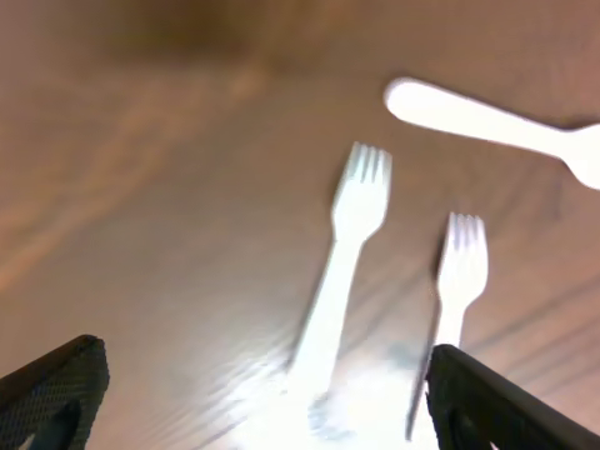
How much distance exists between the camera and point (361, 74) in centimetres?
24.2

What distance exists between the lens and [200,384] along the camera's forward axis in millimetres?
259

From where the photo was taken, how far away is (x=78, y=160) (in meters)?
0.236

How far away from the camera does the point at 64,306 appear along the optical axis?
0.246 m

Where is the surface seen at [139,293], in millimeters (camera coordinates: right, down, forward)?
(-102, 43, 249)

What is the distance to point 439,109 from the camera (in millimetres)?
247

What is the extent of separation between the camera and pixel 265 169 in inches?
9.64

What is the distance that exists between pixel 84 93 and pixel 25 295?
134 mm

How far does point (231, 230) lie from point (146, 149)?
0.071m

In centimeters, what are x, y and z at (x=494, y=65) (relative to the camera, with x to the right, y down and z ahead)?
(11.3, -9.4, 24.7)

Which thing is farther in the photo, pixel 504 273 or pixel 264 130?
pixel 504 273

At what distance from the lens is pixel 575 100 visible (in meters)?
0.253

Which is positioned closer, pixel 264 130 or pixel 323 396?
pixel 264 130

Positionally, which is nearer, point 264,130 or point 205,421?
point 264,130

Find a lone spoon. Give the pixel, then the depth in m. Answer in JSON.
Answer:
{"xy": [518, 131], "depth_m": 0.252}

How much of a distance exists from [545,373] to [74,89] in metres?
0.344

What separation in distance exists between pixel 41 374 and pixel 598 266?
30.4 cm

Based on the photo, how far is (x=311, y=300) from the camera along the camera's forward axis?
10.11 inches
